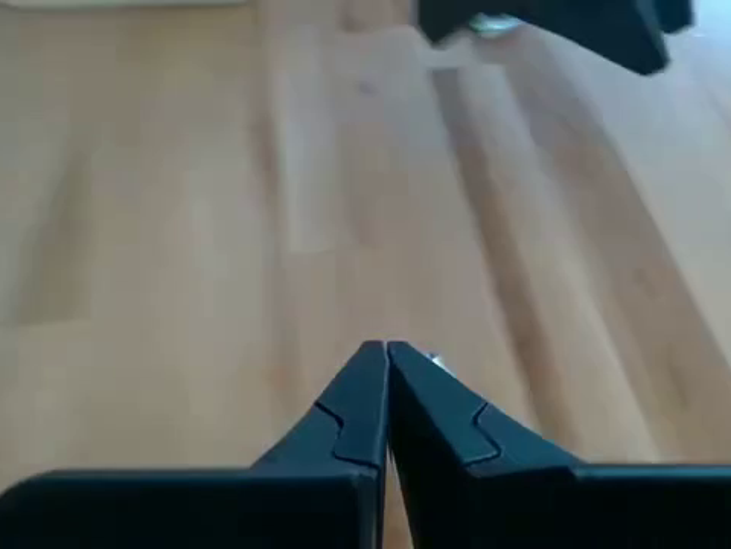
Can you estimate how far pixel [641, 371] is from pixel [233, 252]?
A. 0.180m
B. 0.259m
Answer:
A. 0.180m
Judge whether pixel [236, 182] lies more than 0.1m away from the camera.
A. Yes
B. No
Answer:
A. Yes
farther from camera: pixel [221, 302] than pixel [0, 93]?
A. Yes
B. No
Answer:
B. No
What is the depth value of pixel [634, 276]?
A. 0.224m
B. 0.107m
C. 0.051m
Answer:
A. 0.224m
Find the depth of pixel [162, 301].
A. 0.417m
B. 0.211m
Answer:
B. 0.211m
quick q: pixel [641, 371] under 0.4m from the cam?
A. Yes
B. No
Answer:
A. Yes
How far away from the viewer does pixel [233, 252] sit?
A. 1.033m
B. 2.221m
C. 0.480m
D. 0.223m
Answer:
D. 0.223m
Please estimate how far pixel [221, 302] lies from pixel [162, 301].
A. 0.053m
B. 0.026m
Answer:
B. 0.026m
